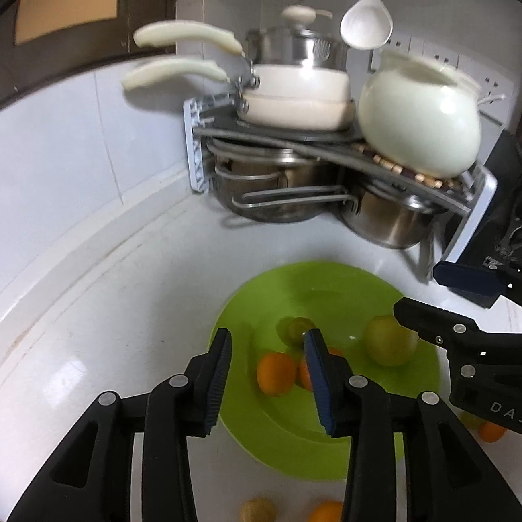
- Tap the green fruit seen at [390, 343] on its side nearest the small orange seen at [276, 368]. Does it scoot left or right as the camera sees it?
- right
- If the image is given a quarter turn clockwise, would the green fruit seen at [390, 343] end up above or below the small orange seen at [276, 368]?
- below
